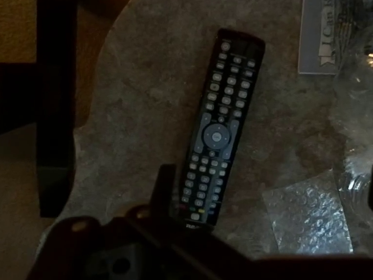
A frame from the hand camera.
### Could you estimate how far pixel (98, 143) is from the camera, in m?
0.383 m.

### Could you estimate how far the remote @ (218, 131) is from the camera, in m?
0.350 m.

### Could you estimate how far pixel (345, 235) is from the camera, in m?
0.399 m.

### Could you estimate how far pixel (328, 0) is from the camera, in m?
0.346 m.

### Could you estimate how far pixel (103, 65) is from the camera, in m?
0.366 m.

